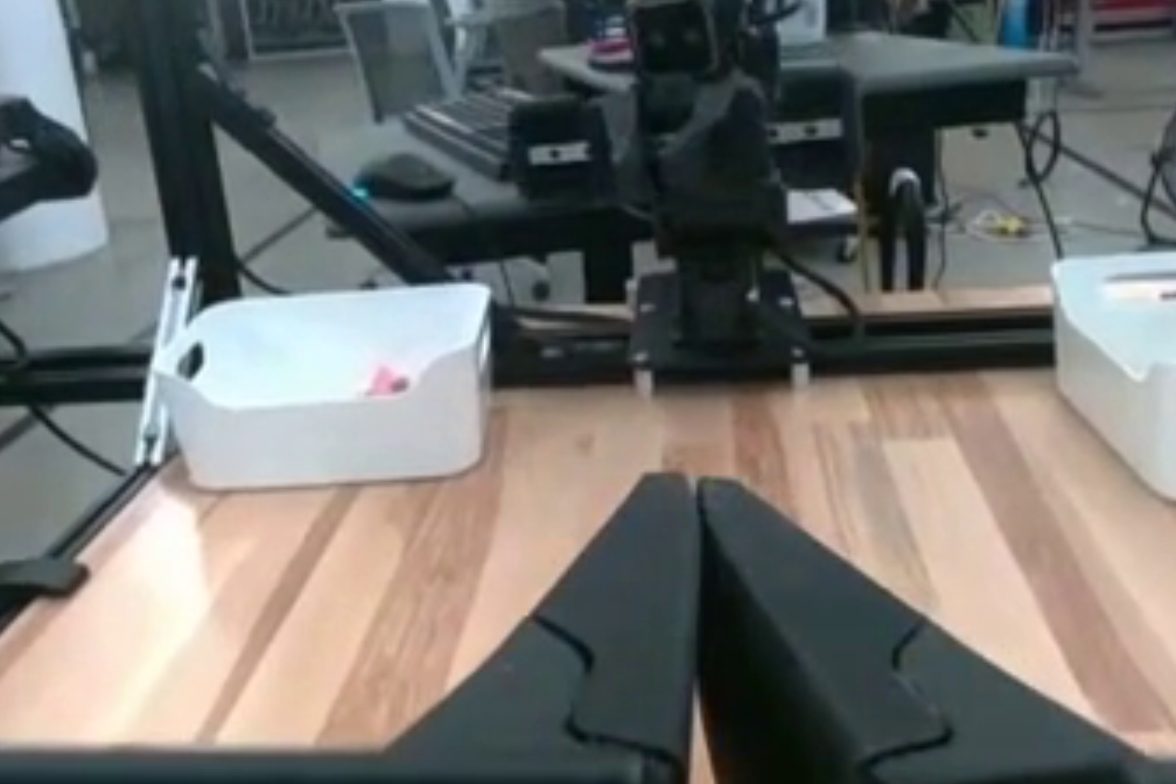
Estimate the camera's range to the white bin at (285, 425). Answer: about 66.6 cm
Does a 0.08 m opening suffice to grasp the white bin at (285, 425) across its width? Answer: no
